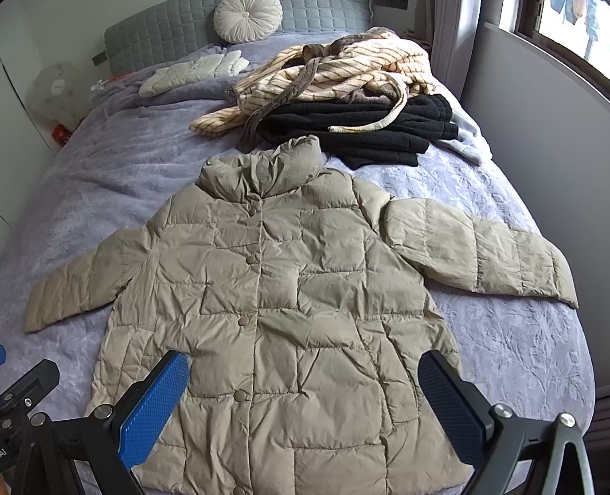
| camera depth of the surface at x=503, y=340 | 33cm. |
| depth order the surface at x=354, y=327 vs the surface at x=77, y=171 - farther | The surface at x=77, y=171. |
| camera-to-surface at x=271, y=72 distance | 72cm. |
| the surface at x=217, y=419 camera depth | 27cm. |
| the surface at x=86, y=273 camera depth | 45cm. |
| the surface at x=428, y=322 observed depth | 35cm. |
